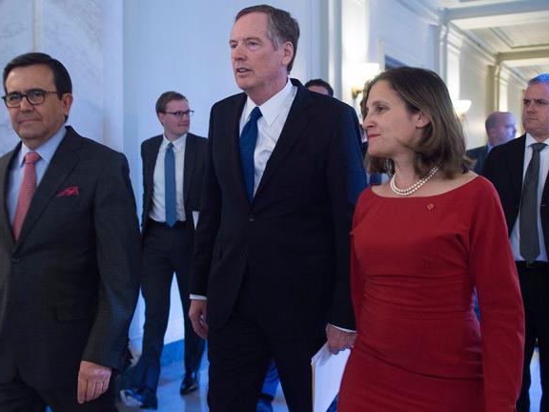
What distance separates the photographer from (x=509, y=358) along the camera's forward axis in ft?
4.98

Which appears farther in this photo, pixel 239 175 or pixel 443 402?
pixel 239 175

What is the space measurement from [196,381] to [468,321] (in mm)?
2934

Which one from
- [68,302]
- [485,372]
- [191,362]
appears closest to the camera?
[485,372]

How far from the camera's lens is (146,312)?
13.3 ft

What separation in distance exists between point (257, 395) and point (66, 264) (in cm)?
71

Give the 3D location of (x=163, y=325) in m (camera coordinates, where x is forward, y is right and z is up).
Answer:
(4.02, -0.66, -0.72)

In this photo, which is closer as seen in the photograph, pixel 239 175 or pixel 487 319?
pixel 487 319

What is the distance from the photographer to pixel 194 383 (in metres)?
4.18

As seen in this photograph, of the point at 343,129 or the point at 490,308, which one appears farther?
the point at 343,129

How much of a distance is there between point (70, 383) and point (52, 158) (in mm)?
636

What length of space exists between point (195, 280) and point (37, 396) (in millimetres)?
605

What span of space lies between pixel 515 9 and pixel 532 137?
24.5ft

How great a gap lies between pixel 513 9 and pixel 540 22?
58.7 inches

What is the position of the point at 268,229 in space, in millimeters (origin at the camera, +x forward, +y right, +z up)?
(1999, -18, -70)

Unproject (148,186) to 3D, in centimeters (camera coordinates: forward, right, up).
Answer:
(417, -78, 12)

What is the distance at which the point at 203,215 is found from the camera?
2280mm

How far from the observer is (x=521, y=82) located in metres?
16.0

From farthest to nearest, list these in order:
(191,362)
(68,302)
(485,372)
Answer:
(191,362), (68,302), (485,372)

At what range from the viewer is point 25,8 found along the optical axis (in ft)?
11.9

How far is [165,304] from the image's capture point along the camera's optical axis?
13.3 feet

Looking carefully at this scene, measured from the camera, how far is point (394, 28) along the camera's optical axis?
8.89 meters

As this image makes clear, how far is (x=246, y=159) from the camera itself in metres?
2.10
